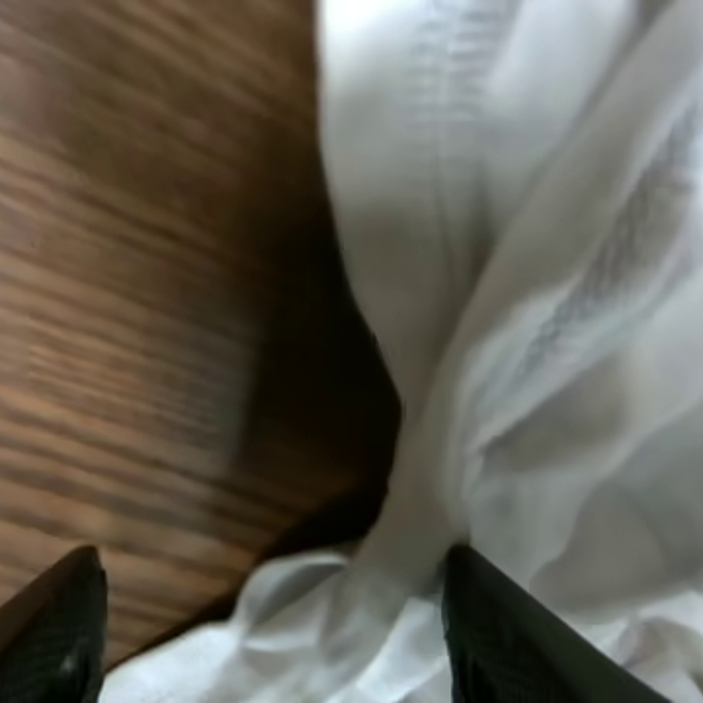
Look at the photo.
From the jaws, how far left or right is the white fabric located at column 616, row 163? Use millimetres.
right by 33
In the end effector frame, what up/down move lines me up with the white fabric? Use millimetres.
up by 62
